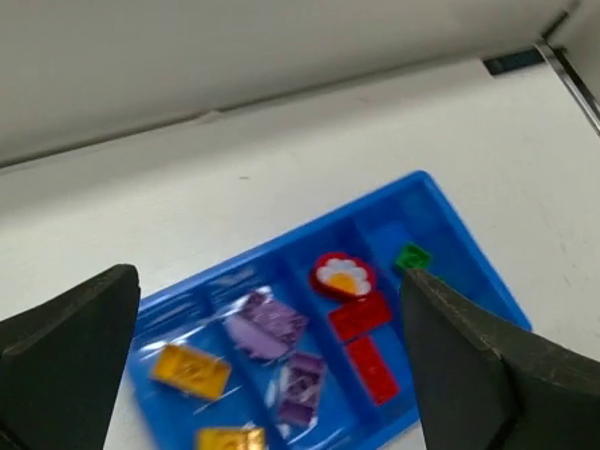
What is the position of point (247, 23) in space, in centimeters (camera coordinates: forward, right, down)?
(50.0, -5.1, -19.3)

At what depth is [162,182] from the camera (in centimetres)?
56.5

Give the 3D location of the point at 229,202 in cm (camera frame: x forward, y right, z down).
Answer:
(57.4, -7.7, -2.4)

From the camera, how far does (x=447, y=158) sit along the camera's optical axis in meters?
0.67

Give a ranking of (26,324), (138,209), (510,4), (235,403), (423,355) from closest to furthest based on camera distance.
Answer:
(26,324)
(423,355)
(235,403)
(138,209)
(510,4)

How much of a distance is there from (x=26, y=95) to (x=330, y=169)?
1.073 ft

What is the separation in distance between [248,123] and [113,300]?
1.669ft

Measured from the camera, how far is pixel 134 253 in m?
0.53

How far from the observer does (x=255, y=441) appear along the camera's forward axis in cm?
46.7

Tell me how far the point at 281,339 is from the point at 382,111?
12.89 inches

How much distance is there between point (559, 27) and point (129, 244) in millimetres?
714

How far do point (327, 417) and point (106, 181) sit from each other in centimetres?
33.0

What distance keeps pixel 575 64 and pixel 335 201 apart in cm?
53.1

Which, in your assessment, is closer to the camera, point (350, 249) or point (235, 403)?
point (235, 403)

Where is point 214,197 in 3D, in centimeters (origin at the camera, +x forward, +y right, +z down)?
(57.3, -9.3, -3.0)

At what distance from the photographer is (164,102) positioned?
0.56 meters

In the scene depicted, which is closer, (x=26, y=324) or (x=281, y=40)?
(x=26, y=324)

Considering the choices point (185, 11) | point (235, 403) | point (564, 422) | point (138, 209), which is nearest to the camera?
point (564, 422)

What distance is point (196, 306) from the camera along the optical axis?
0.48 m

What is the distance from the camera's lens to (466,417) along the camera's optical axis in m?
0.10

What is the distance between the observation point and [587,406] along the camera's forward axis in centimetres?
5.8

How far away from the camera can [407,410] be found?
17.82 inches
